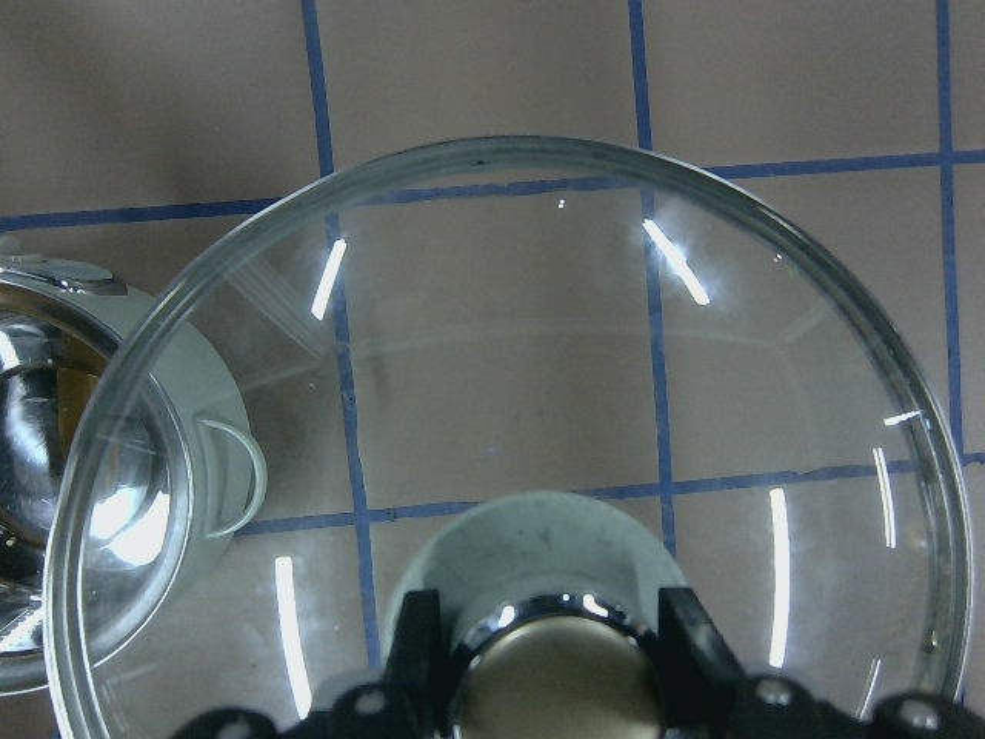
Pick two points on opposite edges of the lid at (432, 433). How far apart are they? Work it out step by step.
Physical size ≈ 22.3 cm
Opposite edges: (76, 445), (940, 417)
Apparent size = √((940 − 76)² + (445 − 417)²) = 864 px
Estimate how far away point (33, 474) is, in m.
0.478
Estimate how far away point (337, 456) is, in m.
0.541
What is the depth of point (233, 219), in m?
0.522
